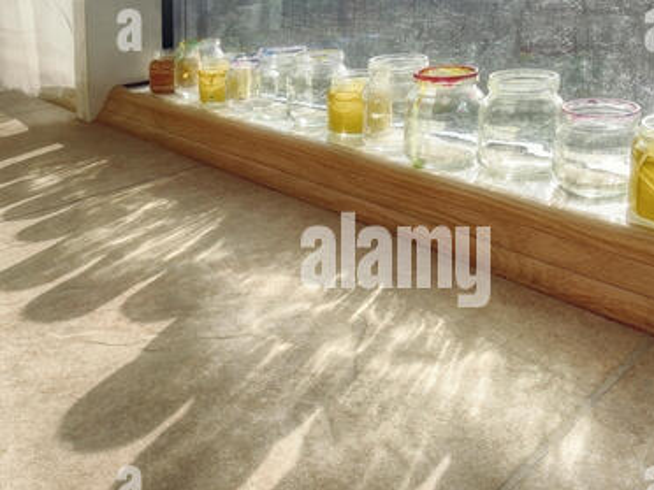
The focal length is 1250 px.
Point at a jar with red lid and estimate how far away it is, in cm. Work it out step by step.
Location: (443, 118)
Edge pixels: (436, 171), (450, 65)
Size in pixels = √((450 - 436)² + (171 - 65)²) = 107 px
Actual size ≈ 11.6 cm
Depth = focal length × actual size / size in pixels = 1250 × 11.6 / 107 = 135.5 cm
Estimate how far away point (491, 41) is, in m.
1.430
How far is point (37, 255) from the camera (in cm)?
133.4
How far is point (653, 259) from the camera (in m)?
1.162
